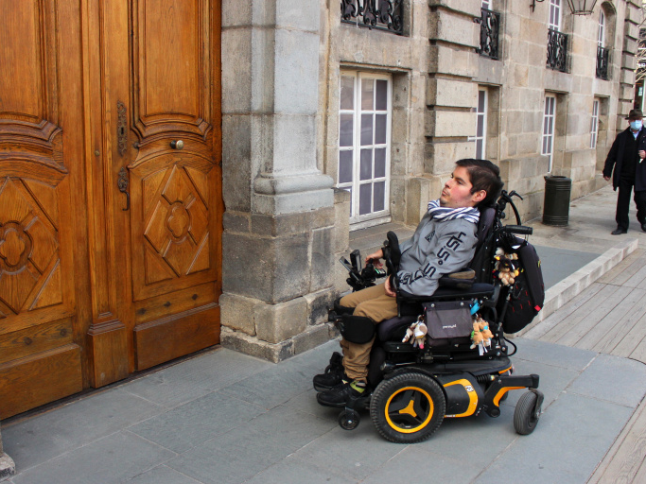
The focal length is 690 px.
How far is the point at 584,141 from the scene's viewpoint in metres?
15.4

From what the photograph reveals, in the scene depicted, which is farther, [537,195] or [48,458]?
[537,195]

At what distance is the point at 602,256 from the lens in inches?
342

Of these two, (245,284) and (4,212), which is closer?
(4,212)

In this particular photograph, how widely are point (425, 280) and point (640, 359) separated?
265cm

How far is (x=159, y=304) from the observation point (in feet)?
16.1

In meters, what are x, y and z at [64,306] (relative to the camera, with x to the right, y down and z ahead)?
(-1.58, 0.40, 4.24)

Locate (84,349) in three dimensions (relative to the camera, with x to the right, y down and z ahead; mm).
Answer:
(-1519, 684, 4413)

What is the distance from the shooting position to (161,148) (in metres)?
4.74

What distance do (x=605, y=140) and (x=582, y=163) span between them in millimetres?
2582

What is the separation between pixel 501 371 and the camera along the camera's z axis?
4042mm

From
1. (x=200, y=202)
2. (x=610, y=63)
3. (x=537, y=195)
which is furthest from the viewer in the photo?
(x=610, y=63)

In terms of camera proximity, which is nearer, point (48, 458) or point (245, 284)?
point (48, 458)

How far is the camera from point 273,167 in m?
5.08

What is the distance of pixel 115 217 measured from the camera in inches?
176

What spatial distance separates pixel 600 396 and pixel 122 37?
394 cm

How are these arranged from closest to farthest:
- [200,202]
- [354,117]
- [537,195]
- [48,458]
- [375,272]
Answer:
[48,458], [375,272], [200,202], [354,117], [537,195]

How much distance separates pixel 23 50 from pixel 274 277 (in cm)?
222

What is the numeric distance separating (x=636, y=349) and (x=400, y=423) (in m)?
2.77

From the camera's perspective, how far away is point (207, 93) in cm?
510

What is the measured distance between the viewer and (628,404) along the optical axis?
4.57m

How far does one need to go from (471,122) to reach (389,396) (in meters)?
6.05

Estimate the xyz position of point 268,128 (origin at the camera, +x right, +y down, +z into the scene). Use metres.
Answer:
(-0.40, -0.83, 5.06)
